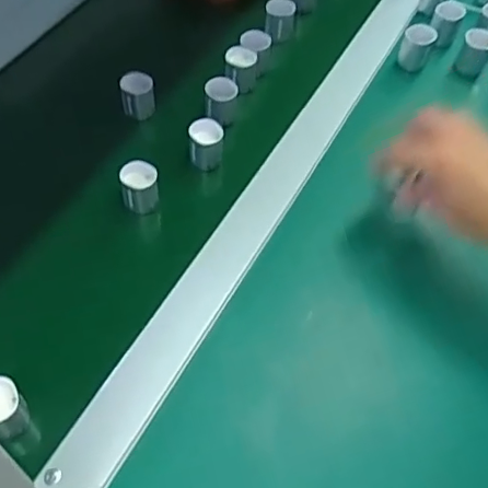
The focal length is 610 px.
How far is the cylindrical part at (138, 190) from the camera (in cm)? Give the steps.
Endpoints: (138, 159), (138, 214)
Physical span: about 4.7 cm
Apparent span = 214 - 159 = 55 px
Distance from the camera = focal length * physical span / apparent span = 610 * 4.7 / 55 = 52.1 cm
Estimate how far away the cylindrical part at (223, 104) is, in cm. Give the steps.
Endpoints: (223, 76), (223, 126)
Physical span: about 4.8 cm
Apparent span = 126 - 76 = 50 px
Distance from the camera = focal length * physical span / apparent span = 610 * 4.8 / 50 = 58.6 cm
